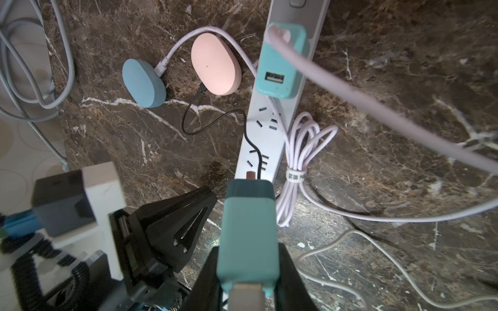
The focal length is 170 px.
In the real world, how wide is the teal charger adapter at 248,251?

Approximately 25 millimetres.

Quick one: depth of the white power strip?

Approximately 173 millimetres.

Tell me the distance from the viewpoint to the teal charger adapter at 248,251.

Approximately 73 millimetres.

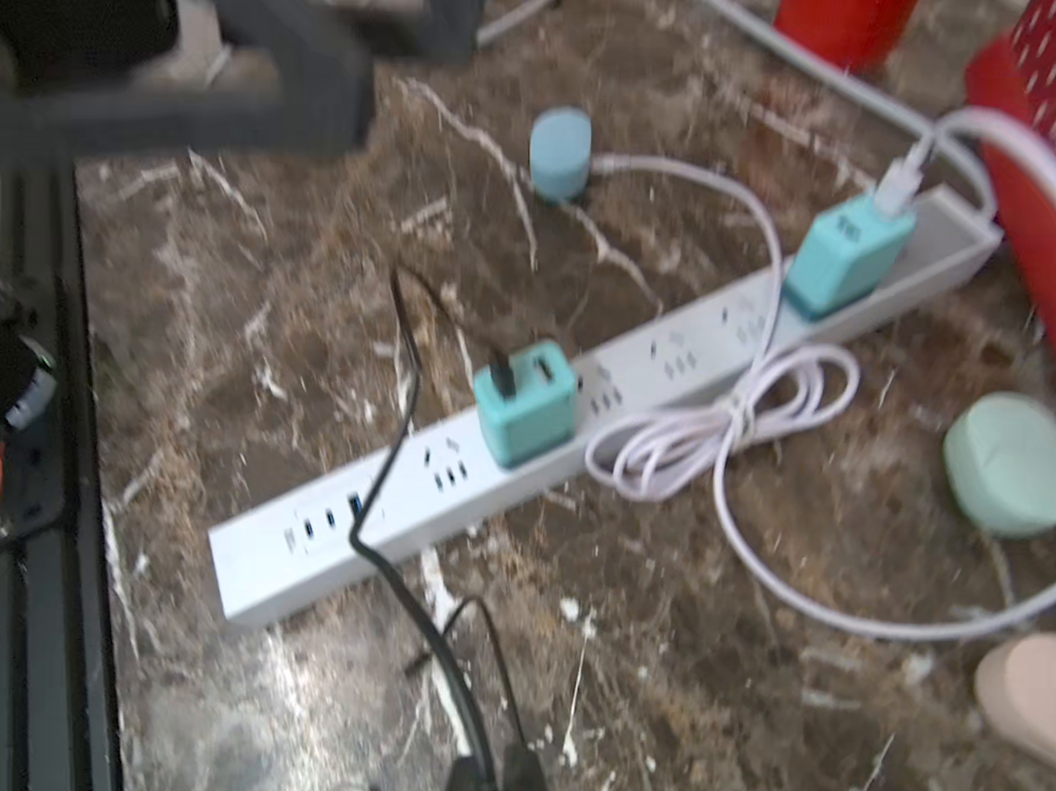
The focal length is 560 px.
In the real world, how wide is the teal adapter at 526,421?

Approximately 43 millimetres.

Quick one: depth of the power strip?

Approximately 260 millimetres.

Tell me the distance from the viewpoint to the teal adapter at 526,421.

Approximately 231 millimetres.

